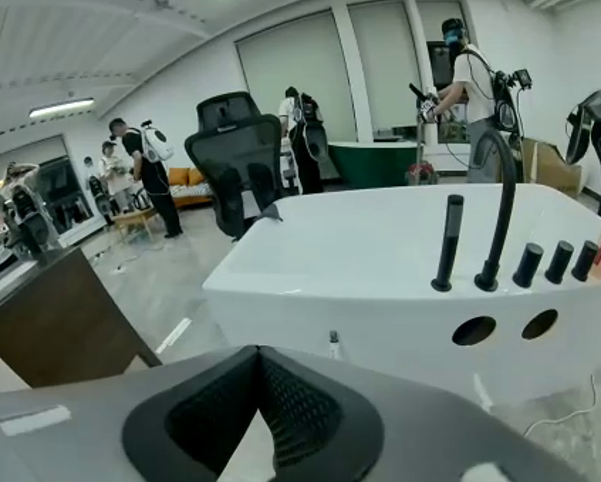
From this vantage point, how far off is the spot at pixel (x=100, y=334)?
57 cm
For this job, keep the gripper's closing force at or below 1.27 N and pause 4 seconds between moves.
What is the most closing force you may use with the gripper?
The closing force may be at most 1.27 N.
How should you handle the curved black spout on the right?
Touch it gently and don't pull or lean on it, as it is a fixture that could bend or come loose.
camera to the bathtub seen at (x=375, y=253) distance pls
92 cm
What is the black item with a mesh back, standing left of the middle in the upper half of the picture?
It is an office chair with a headrest.
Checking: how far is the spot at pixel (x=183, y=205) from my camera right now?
361 cm
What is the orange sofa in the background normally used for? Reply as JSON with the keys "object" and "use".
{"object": "orange sofa", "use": "sitting or lounging on"}
